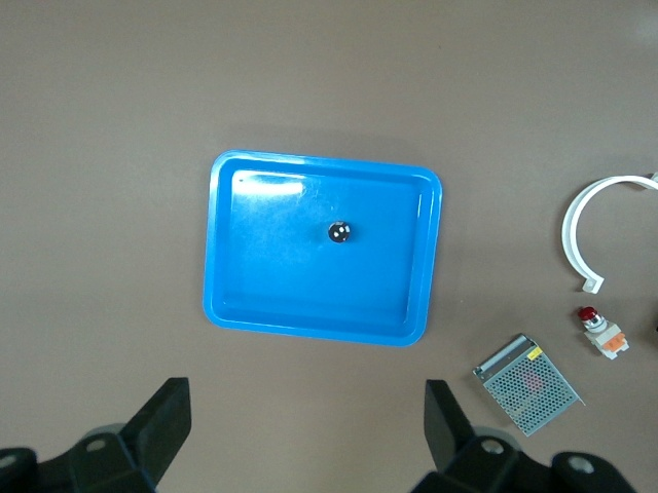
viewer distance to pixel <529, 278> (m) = 0.608
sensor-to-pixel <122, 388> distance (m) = 0.643
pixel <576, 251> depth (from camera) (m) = 0.580
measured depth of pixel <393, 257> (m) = 0.607
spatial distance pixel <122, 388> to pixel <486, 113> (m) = 0.713
